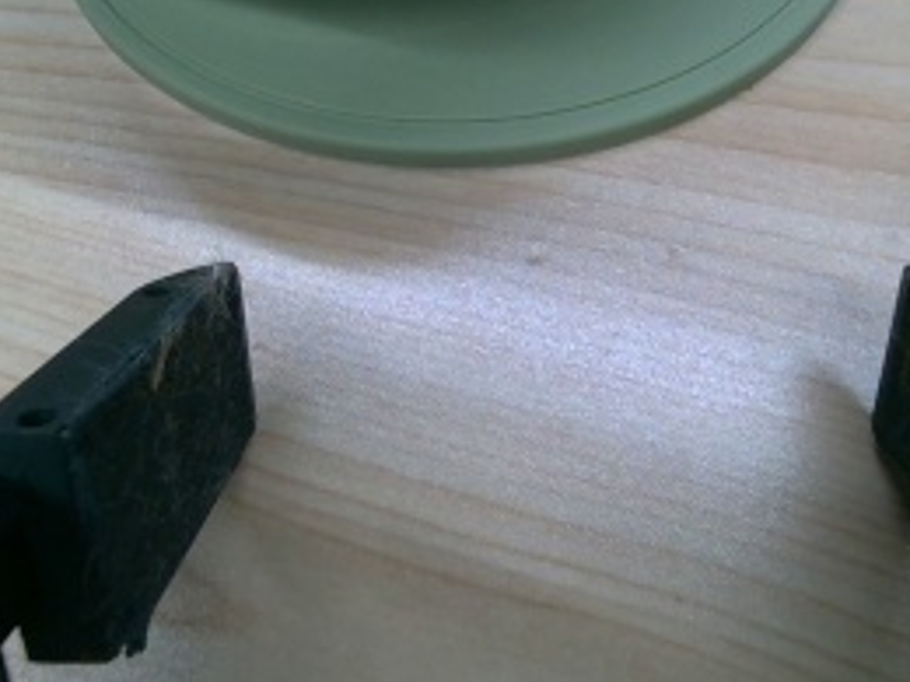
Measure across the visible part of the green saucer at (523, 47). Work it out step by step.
Actual span ≈ 12.7 cm
Edges: (85, 12), (824, 12)
Span in pixels = 824 − 85 = 739 px
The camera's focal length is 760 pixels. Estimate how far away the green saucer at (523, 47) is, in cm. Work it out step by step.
Depth = focal length × actual span / span in pixels = 760 × 12.7 / 739 = 13.1 cm
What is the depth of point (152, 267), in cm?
11.0
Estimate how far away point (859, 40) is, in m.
0.131
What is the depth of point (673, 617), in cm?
8.9
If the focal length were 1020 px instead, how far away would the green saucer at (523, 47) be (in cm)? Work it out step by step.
Depth = focal length × actual span / span in pixels = 1020 × 12.7 / 739 = 17.5 cm
